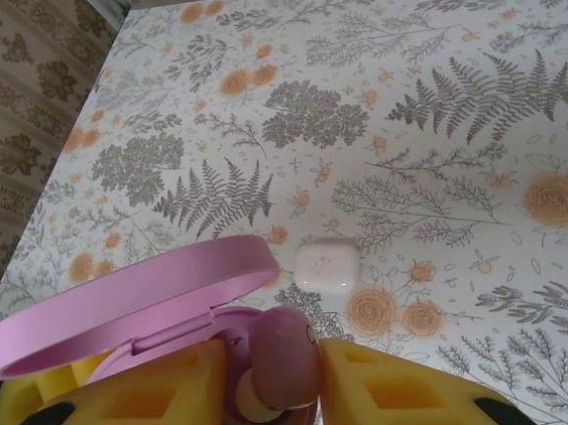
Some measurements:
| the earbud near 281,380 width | 1.5 cm |
